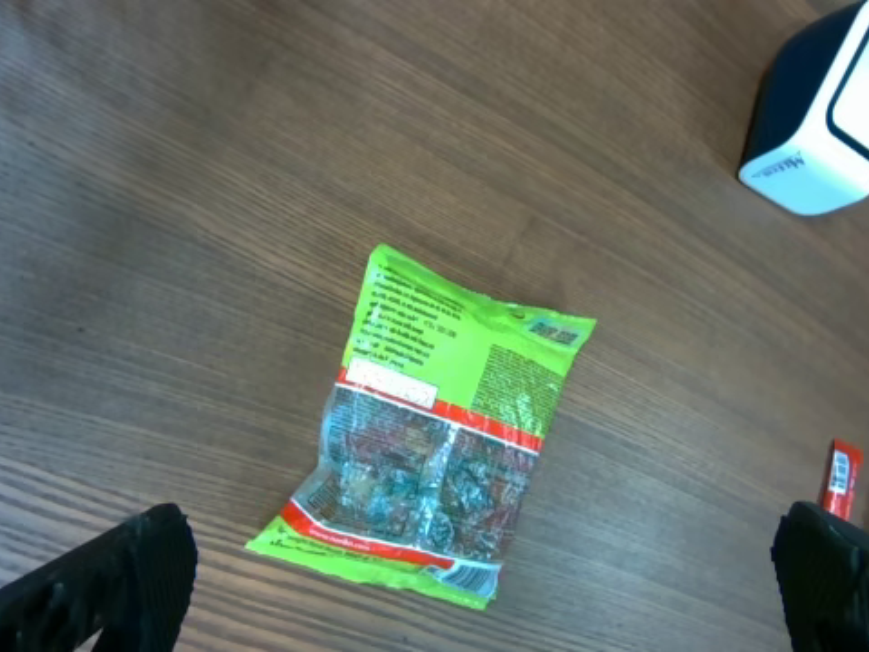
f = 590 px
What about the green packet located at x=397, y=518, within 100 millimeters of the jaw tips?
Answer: no
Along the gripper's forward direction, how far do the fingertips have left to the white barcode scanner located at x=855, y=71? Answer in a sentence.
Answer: Projected onto the approach axis, the distance from the fingertips to the white barcode scanner located at x=855, y=71 comes to 33.5 centimeters.
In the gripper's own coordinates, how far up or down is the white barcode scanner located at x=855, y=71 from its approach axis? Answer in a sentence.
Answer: For the arm to point straight at the white barcode scanner located at x=855, y=71, its up/down shift in the gripper frame is 5.6 centimeters up.
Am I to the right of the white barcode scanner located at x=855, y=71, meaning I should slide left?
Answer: no
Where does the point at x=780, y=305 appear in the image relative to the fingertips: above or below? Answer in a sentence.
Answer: The point at x=780, y=305 appears above the fingertips in the image.
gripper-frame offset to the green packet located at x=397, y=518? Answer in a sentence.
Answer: The fingertips will meet the green packet located at x=397, y=518 after a gripper-frame move of 4.4 centimeters left, 14.0 centimeters down and 14.8 centimeters forward.
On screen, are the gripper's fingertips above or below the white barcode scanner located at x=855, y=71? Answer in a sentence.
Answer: In the shot, the gripper's fingertips are below the white barcode scanner located at x=855, y=71.
